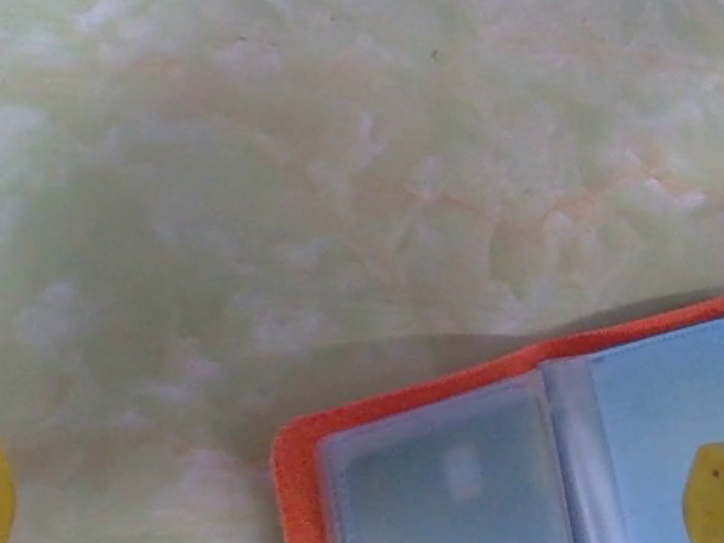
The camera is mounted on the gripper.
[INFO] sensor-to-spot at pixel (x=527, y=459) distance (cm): 16.6
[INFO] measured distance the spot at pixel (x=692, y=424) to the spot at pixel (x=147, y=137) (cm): 15.2
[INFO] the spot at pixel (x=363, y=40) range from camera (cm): 16.8
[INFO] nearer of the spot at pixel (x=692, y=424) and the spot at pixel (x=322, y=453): spot at pixel (x=322, y=453)
